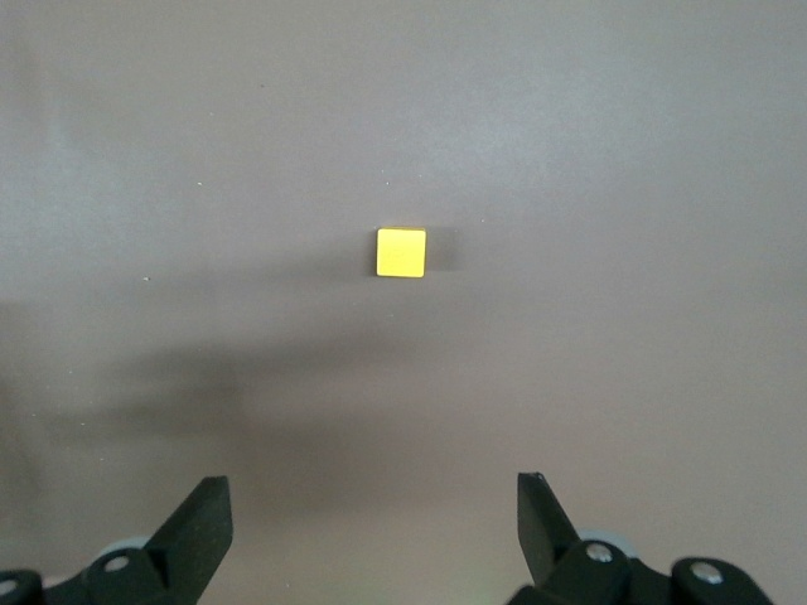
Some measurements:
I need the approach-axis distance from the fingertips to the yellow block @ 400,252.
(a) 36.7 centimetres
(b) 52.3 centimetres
a
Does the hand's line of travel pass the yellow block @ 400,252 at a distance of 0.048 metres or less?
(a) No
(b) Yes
a
